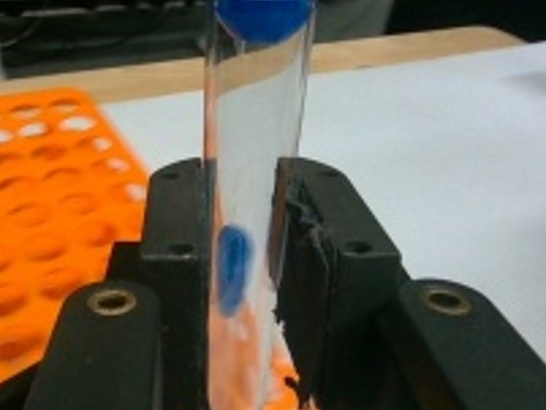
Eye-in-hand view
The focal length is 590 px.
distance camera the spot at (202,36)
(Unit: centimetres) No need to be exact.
213 centimetres
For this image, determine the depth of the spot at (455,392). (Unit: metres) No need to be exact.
0.06 metres
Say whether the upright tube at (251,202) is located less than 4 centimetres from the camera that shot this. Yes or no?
No
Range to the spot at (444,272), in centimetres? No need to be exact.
34 centimetres
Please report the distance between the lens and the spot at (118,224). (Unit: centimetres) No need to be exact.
25 centimetres
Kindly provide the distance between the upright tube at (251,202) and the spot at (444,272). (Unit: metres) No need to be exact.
0.28 metres
